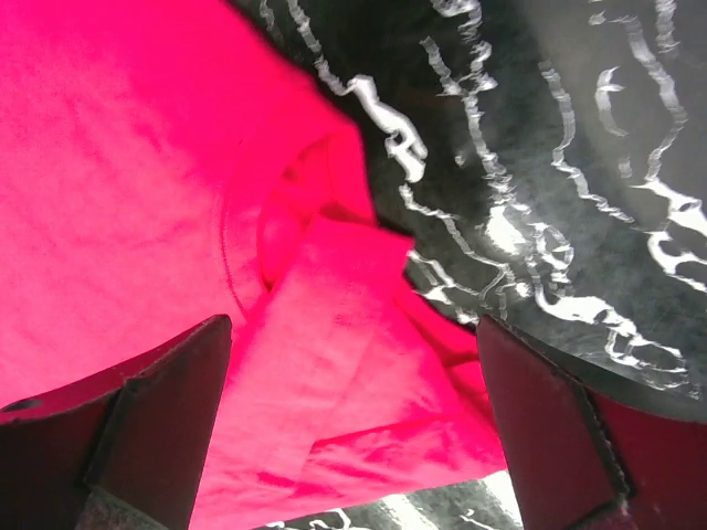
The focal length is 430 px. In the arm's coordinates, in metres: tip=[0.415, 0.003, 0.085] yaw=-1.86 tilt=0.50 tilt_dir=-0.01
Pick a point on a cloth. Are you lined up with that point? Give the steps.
Cloth: pixel (182, 187)
Where the gripper would land: (375, 256)
Gap right in the picture ≈ -0.096 m
Gap up in the picture ≈ 0.033 m
Picture right, in the arm's axes = (cos(yaw), sin(yaw)) = (cos(-1.86), sin(-1.86)) = (-0.285, -0.958)
Picture up, in the arm's axes = (-sin(yaw), cos(yaw)) = (0.958, -0.285)
Move = gap right × picture right + gap up × picture up = -0.096 × (-0.285, -0.958) + 0.033 × (0.958, -0.285) = (0.059, 0.083) m
New position = tip + move = (0.415, 0.003) + (0.059, 0.083) = (0.474, 0.086) m
Distance to move = √(0.059² + 0.083²) = 0.102 m
Lined up (within 0.02 m)? 0.102 ≥ 0.02, so no
